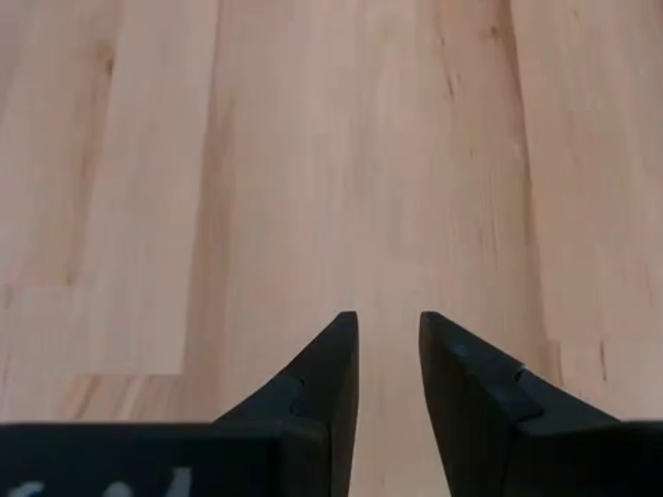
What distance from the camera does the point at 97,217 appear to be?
191 millimetres

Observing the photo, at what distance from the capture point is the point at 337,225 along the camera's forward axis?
7.24 inches

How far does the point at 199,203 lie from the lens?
190 mm

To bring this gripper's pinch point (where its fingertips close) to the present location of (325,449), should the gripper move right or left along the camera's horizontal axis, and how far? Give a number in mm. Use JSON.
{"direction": "left", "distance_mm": 17}

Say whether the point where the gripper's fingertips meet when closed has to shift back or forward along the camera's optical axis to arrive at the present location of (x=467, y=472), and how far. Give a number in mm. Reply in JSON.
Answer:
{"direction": "back", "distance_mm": 33}

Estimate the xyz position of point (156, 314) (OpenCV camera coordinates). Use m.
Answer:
(-0.068, 0.026, 0.179)

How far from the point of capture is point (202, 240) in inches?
7.30

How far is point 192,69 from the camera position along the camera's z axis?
8.15 inches

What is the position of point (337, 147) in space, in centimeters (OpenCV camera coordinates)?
(0.3, -4.3, 19.3)

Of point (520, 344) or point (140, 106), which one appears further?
point (140, 106)

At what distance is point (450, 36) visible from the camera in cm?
20.4

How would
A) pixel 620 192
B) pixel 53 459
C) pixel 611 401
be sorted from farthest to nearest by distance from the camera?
pixel 620 192 > pixel 611 401 > pixel 53 459

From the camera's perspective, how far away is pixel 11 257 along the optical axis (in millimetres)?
188

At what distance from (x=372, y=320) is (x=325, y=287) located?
22 mm

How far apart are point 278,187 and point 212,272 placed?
0.044 metres

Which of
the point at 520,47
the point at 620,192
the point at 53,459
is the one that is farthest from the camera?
the point at 520,47

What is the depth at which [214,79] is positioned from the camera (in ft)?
0.673

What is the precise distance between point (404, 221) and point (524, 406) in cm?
12.6

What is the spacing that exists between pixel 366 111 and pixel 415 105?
0.84 inches

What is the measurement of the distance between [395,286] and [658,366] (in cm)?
10.4

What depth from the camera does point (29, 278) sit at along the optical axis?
186mm

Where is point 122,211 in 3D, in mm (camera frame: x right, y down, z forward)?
(-87, -15, 191)

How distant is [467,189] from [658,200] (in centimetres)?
7.9

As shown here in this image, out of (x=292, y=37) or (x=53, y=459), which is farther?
(x=292, y=37)

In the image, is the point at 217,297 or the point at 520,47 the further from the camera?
the point at 520,47

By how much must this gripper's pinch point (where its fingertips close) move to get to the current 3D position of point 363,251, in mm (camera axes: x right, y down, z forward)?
(-3, -18, 72)

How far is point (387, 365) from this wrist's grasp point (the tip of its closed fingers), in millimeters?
65
